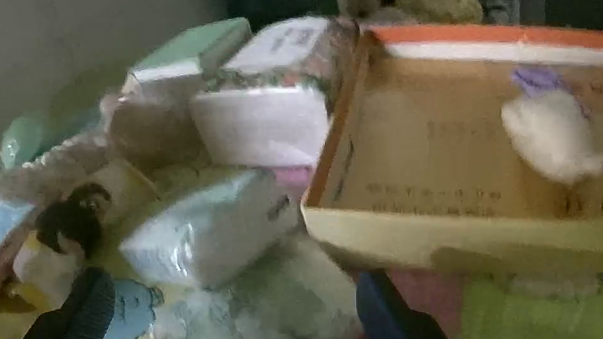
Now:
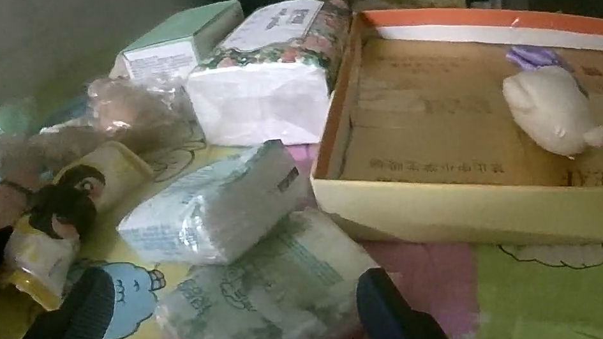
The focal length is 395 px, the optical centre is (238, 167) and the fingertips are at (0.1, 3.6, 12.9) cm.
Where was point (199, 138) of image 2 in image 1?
[204, 157]
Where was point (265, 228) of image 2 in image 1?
[255, 255]
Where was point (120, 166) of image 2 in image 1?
[126, 184]
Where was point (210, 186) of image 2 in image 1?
[203, 212]
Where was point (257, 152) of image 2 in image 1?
[248, 181]
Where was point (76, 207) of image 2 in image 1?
[81, 223]
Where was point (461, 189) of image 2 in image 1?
[454, 218]
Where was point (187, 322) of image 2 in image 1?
out of view
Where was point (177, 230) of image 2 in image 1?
[169, 255]
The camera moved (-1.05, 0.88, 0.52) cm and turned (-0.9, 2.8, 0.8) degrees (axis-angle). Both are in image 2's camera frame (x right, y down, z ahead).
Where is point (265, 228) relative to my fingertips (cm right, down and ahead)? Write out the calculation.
Same point in image 1: (255, 255)
Lens distortion: small
Without the rotation = (255, 255) rotated by (0.9, -2.8, -0.8) degrees = (237, 248)
Shift in x = 237 - 265 = -28 px
Pixels from centre = 237 - 238 = -1 px
Depth = (focal length · move right - pixels from centre · move ahead) / shift = (395 · (-1.05) - (-1) · 0.52) / (-28) = (-414.75 - (-0.52)) / (-28) = -414.23 / (-28) = 14.8 cm
Right of the camera = (x - centre x) · depth / focal length = (265 - 238) · 14.8 / 395 = 1.0 cm
Down from the camera = (y - centre y) · depth / focal length = (228 - 167) · 14.8 / 395 = 2.3 cm
From the fingertips = (right, down, depth) - fingertips = (1.0, 2.3, 14.8) - (0.1, 3.6, 12.9) = (0.9, -1.3, 1.9) cm
Is that point where the fingertips would close? no
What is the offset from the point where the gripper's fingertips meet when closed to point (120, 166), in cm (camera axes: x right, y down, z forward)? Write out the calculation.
Same point in image 1: (126, 184)
Lens distortion: small
Without the rotation = (126, 184) rotated by (0.9, -2.8, -0.8) degrees = (105, 180)
Shift in x = 105 - 120 = -15 px
Pixels from centre = 105 - 238 = -133 px
Depth = (focal length · move right - pixels from centre · move ahead) / shift = (395 · (-1.05) - (-133) · 0.52) / (-15) = (-414.75 - (-69.16)) / (-15) = -345.59 / (-15) = 23.0 cm
Right of the camera ≈ -7.2 cm
Down from the camera ≈ 0.0 cm
From the fingertips = (right, down, depth) - fingertips = (-7.2, 0.0, 23.0) - (0.1, 3.6, 12.9) = (-7.3, -3.6, 10.1) cm
Is that point where the fingertips would close? no
